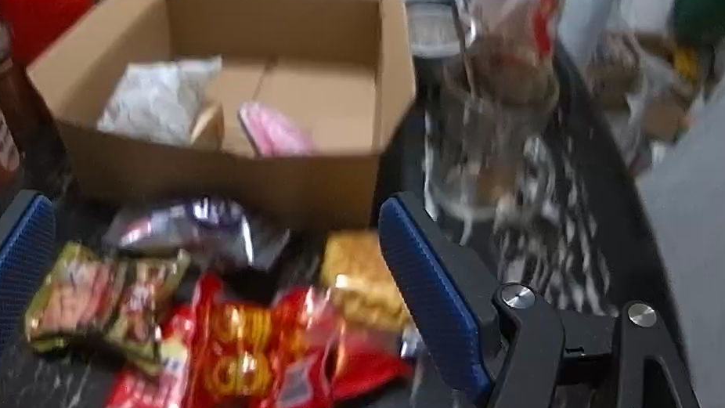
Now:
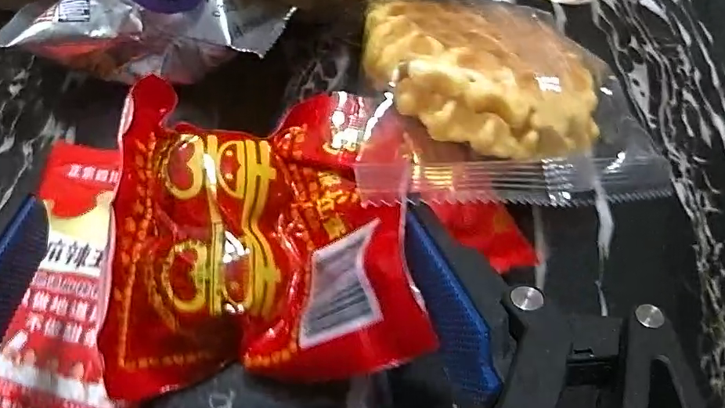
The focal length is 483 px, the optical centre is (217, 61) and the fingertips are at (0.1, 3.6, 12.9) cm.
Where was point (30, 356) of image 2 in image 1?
out of view
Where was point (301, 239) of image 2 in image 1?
[281, 361]
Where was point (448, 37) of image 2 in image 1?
[364, 265]
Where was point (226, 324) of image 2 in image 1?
[242, 399]
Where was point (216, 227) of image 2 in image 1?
[241, 354]
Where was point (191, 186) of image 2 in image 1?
[230, 336]
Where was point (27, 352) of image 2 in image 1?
out of view
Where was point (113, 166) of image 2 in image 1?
[188, 320]
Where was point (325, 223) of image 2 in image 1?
[294, 354]
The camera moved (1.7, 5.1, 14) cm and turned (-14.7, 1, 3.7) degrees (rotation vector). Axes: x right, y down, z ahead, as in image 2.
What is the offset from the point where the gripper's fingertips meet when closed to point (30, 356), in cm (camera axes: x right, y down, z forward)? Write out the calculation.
Match in image 1: out of view, so can't triangulate
Depth ~ 11.7 cm
Right of the camera ~ -5.6 cm
Down from the camera ~ 8.8 cm
Offset = (right, down, depth) - fingertips = (-5.6, 8.8, 11.7) - (0.1, 3.6, 12.9) = (-5.7, 5.2, -1.2) cm
Between the fingers? no
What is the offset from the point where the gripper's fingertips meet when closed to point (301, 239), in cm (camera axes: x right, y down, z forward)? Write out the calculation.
Match in image 1: (281, 361)
Lens distortion: too large to triangulate
Depth ~ 12.6 cm
Right of the camera ~ 2.3 cm
Down from the camera ~ 4.9 cm
Offset = (right, down, depth) - fingertips = (2.3, 4.9, 12.6) - (0.1, 3.6, 12.9) = (2.2, 1.3, -0.3) cm
Between the fingers? maybe
